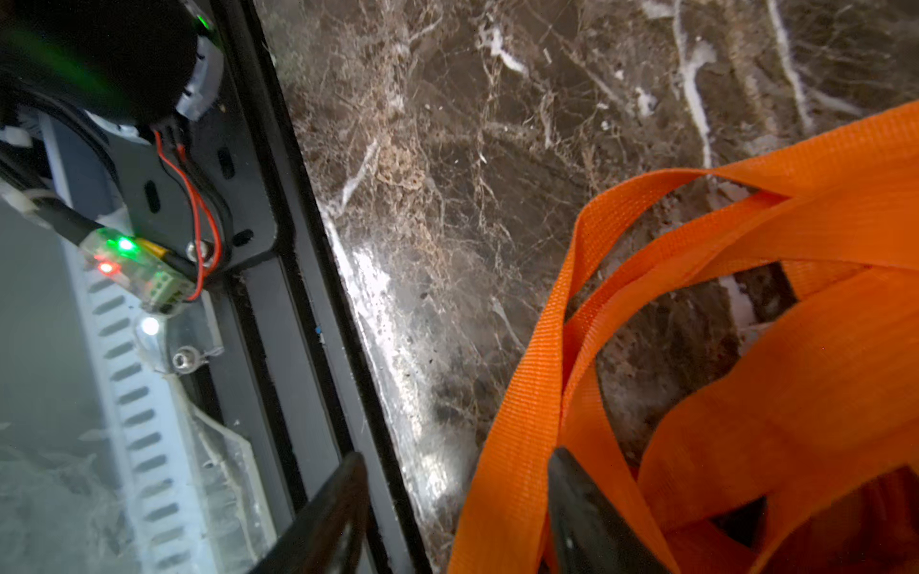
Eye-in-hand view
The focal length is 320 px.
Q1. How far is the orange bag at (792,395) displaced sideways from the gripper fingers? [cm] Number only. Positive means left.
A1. -11.8

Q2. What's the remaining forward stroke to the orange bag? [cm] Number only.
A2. 2.4

